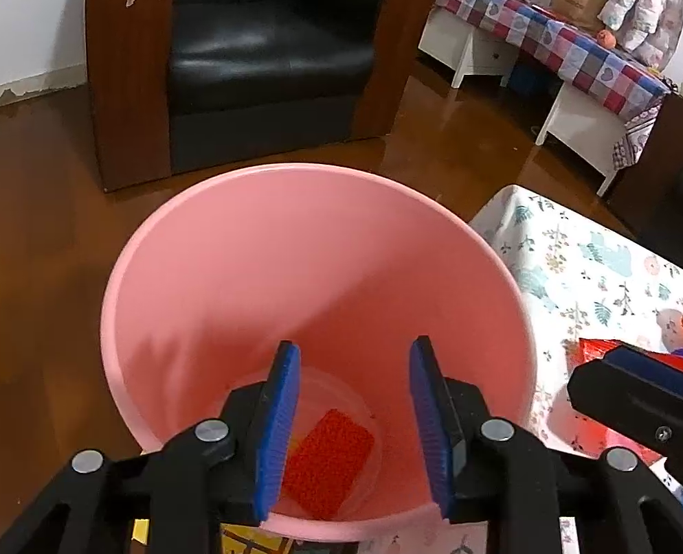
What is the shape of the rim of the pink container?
Round

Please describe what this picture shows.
A gripper with blue finger pads is positioned over a pink tub containing a red, rough-textured object, with a black seat and a patterned cloth visible in a room with a brown floor.

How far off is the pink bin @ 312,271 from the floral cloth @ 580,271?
22.3 centimetres

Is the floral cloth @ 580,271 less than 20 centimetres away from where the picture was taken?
no

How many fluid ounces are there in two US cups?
There are 16 US fluid ounces in two US cups.

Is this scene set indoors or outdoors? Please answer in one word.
Indoors

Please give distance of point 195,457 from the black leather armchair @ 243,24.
114.6 centimetres

